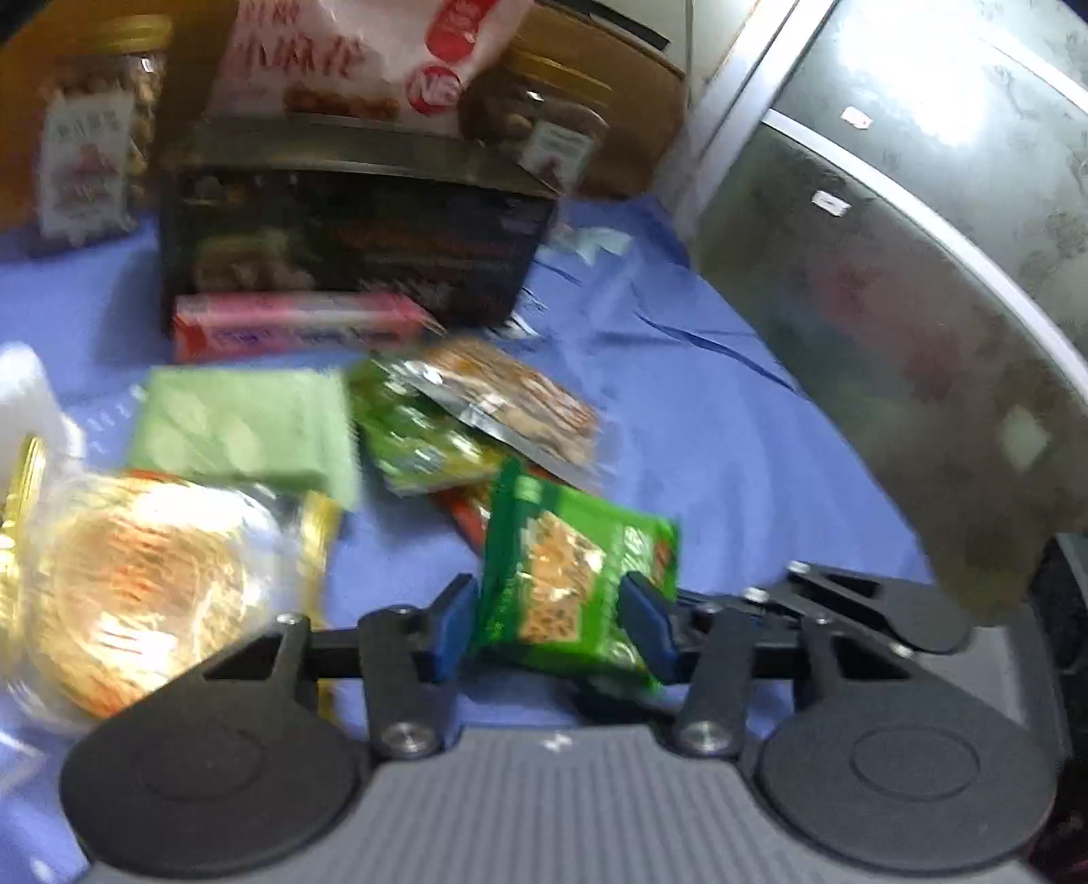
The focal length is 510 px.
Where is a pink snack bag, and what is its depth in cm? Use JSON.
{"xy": [402, 62], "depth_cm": 25.8}
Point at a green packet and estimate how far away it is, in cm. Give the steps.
Pixel: (561, 547)
Edges: (547, 671), (596, 497)
Size in pixels = sqrt((596 - 547)^2 + (671 - 497)^2) = 181 px
Real size ≈ 5.7 cm
Distance from the camera = focal length * real size / size in pixels = 510 * 5.7 / 181 = 16.1 cm
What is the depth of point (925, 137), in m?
0.348
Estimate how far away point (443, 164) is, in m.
0.222
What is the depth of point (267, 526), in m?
0.125
